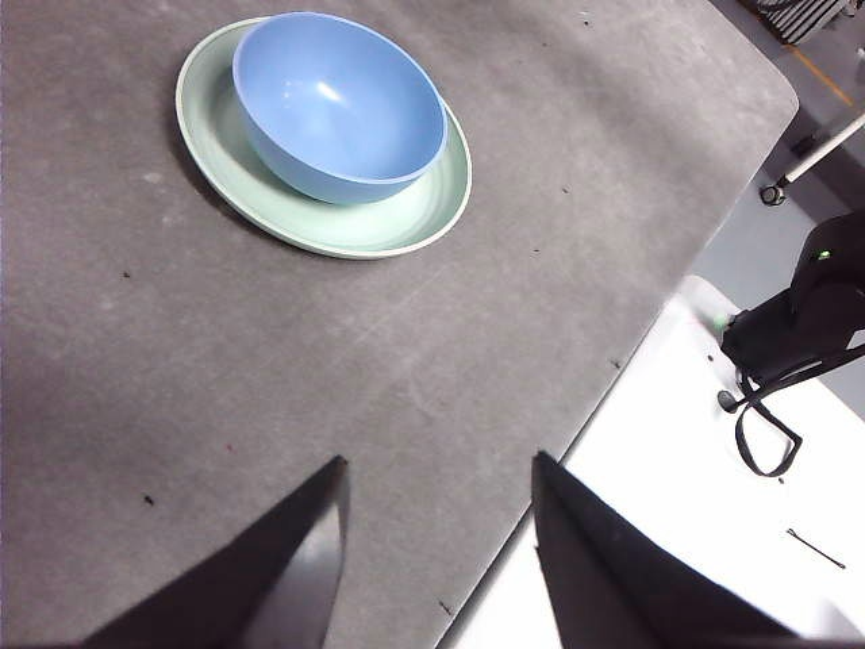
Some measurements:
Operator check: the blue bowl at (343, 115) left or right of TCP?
left
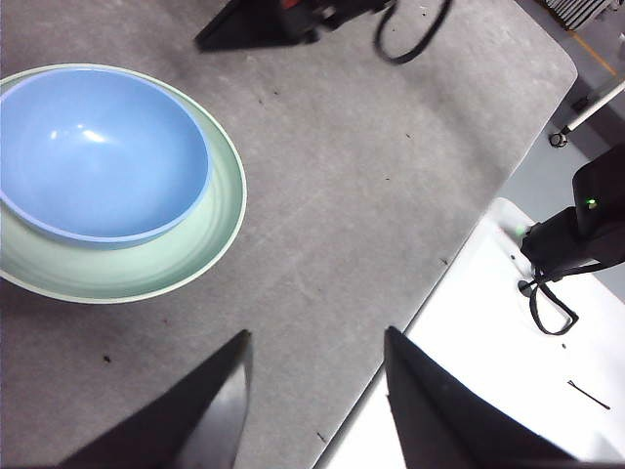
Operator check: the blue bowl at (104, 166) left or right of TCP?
left
